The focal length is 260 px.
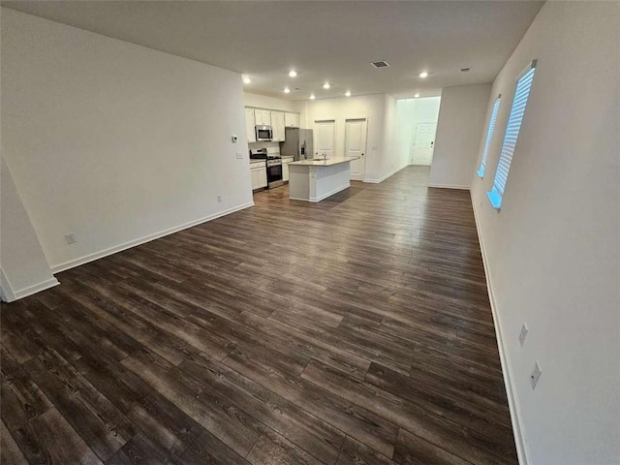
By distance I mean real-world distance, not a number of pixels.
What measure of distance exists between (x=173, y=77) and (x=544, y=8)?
4.52 meters

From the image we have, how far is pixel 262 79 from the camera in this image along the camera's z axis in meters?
5.46

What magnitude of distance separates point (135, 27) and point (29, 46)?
1.01 meters

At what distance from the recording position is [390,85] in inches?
248

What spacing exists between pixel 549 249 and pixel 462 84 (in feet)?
22.2

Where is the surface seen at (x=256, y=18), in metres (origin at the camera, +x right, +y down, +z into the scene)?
(-0.56, -2.21, 2.65)

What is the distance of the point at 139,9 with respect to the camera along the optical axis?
8.12 feet

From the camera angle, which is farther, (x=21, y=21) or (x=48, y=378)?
(x=21, y=21)

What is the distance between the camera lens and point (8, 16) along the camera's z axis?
2.44m

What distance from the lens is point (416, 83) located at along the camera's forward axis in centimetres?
607

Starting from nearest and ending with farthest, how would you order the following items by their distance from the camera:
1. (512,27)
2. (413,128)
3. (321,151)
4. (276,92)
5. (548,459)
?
(548,459)
(512,27)
(276,92)
(321,151)
(413,128)

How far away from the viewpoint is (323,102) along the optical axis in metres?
8.44

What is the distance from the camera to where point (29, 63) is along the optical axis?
261cm

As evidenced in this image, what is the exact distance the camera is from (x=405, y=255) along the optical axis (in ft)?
11.2

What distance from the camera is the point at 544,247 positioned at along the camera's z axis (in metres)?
1.46

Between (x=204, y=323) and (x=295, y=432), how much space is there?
120cm

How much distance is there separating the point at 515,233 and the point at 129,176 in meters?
4.55

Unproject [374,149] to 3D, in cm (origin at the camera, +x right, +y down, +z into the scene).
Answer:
(204, -262, 813)

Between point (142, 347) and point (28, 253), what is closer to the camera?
point (142, 347)

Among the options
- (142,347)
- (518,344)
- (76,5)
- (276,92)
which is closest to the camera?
(518,344)

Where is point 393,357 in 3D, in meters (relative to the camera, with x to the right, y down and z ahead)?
(0.61, 0.91, 1.86)

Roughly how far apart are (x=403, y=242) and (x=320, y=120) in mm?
6362

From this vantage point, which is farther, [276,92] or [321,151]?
[321,151]
